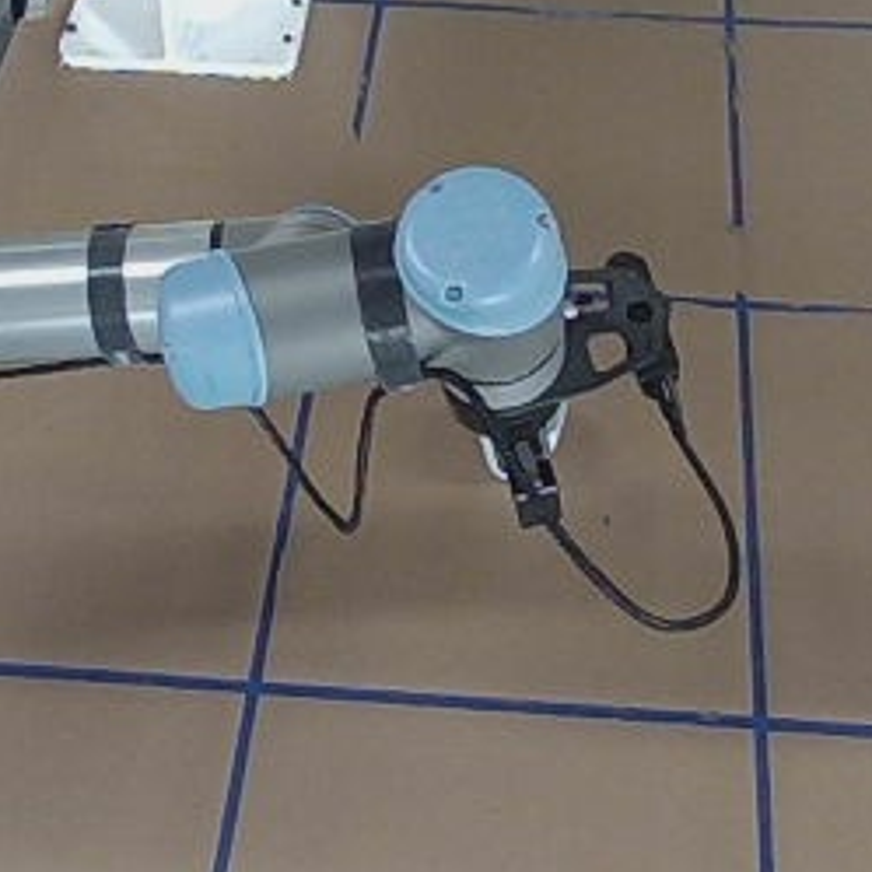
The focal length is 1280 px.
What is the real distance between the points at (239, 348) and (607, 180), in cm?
78.4
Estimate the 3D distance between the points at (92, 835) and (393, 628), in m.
0.27
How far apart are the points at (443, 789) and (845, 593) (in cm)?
36.6
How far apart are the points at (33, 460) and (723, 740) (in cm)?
63.9
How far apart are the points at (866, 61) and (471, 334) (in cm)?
97.6
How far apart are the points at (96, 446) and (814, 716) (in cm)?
65.5
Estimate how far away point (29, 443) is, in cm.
115.2
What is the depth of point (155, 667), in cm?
103.2
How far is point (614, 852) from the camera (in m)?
0.95
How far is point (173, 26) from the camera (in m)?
1.40
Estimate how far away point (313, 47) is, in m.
1.44
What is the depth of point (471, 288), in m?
0.58
